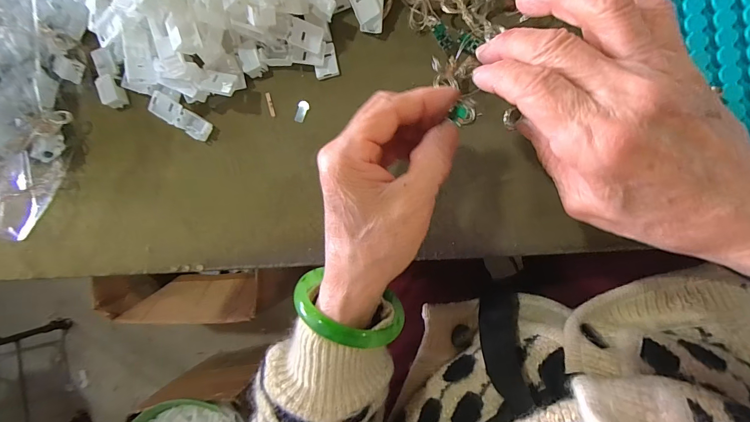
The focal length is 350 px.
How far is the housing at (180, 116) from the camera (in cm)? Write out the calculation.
Endpoints: (150, 98), (210, 136)
Physical size: about 6.2 cm
Size in pixels = sqrt((210 - 150)^2 + (136 - 98)^2) = 71 px
Distance from the camera = focal length * physical size / size in pixels = 350 * 6.2 / 71 = 30.6 cm
